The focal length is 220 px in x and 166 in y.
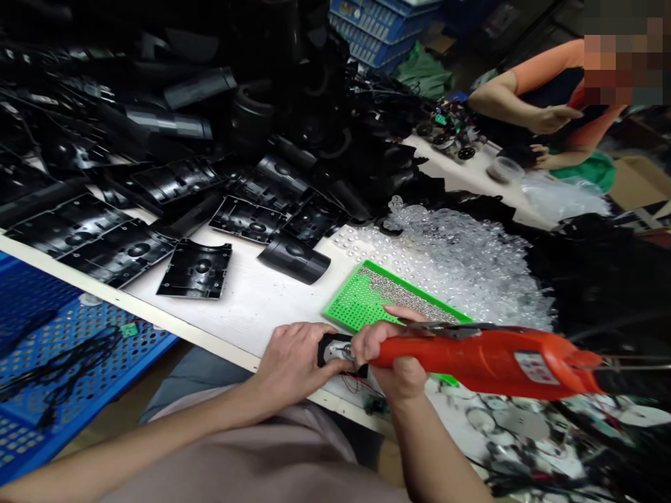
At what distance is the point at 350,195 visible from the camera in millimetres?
429

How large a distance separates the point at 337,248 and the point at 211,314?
0.848ft

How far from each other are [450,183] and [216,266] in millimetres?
771

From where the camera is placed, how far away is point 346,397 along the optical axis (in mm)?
316

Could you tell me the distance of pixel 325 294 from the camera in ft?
1.247

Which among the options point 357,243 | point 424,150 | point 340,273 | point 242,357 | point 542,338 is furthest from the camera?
point 424,150

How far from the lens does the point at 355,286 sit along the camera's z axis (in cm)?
39.7

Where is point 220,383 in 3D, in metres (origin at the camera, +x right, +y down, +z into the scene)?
(-0.198, 0.301, 0.354)

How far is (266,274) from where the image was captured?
1.172ft

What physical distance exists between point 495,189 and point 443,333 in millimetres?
862

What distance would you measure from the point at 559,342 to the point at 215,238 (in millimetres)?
394

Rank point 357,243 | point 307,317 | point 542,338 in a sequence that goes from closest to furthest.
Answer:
1. point 542,338
2. point 307,317
3. point 357,243

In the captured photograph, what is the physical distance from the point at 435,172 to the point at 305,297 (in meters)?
0.703

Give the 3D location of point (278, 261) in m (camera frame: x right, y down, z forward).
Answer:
(-0.091, 0.021, 0.346)

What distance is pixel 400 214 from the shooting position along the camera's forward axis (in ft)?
1.583

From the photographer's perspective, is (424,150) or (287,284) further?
(424,150)

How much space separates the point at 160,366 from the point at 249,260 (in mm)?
633

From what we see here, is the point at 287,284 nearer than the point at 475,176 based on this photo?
Yes

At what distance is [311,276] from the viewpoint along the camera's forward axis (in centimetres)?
36.2

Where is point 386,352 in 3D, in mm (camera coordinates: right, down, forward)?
(46, 125, 211)

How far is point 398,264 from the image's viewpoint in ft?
1.569

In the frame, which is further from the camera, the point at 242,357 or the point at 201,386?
the point at 201,386

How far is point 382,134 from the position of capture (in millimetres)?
525
